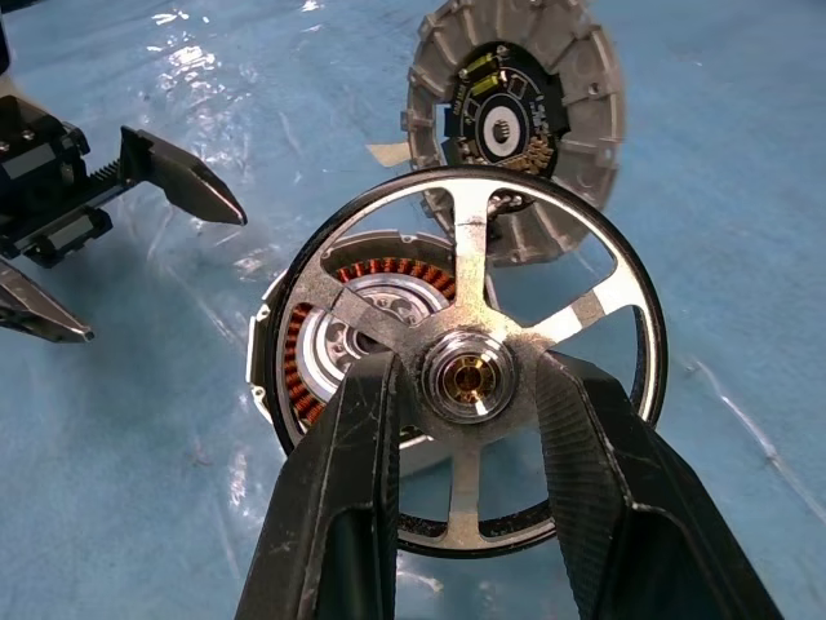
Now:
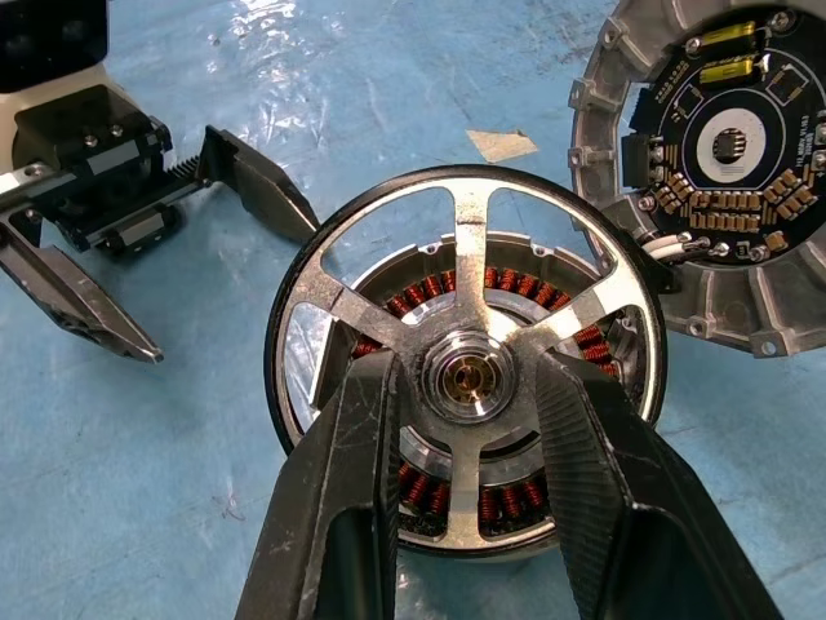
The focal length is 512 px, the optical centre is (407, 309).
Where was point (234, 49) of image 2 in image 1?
[163, 102]
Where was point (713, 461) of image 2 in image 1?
hidden
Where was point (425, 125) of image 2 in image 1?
[330, 146]
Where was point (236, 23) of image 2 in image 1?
[162, 80]
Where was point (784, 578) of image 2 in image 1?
hidden
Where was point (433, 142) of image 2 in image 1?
[337, 159]
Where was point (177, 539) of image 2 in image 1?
[160, 488]
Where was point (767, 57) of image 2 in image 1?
[503, 72]
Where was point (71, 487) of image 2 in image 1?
[70, 466]
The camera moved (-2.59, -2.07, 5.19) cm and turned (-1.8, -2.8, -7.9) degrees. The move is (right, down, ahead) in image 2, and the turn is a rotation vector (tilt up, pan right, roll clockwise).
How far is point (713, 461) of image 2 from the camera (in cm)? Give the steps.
In image 1: hidden, so can't triangulate
Depth ≈ 15.3 cm
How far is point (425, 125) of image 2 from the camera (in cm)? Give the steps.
In image 1: (330, 146)
Lens distortion: small
Without the rotation = (330, 146) rotated by (1.8, 2.8, 7.9) degrees = (379, 122)
Parallax in x = 379 - 425 = -46 px
Pixels from centre = 379 - 407 = -28 px
Depth = (focal length × move right - pixels from centre × move ahead) / parallax = (512 × (-2.59) - (-28) × 5.19) / (-46) = (-1326.08 - (-145.32)) / (-46) = -1180.76 / (-46) = 25.7 cm
